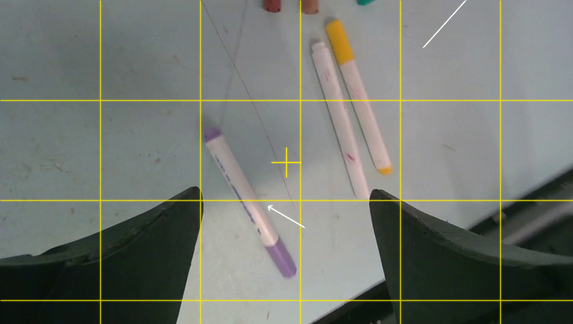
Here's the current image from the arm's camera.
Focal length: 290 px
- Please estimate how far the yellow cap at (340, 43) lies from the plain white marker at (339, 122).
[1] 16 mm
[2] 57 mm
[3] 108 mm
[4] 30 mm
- [2]
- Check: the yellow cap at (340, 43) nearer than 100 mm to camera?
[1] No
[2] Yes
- [1]
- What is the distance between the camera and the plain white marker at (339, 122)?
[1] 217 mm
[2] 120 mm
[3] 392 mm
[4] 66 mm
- [1]
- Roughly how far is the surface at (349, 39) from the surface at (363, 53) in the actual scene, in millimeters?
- 16 mm
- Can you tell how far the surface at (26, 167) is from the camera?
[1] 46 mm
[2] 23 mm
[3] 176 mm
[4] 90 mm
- [3]
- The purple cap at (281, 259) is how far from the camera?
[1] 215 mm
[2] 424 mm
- [1]
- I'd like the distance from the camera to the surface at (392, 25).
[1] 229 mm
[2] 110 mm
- [1]
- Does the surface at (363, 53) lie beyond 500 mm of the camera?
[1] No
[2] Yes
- [1]
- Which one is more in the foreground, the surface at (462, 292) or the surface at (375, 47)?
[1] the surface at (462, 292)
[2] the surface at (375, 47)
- [1]
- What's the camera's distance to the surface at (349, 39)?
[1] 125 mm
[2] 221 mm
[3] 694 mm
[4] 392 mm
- [2]
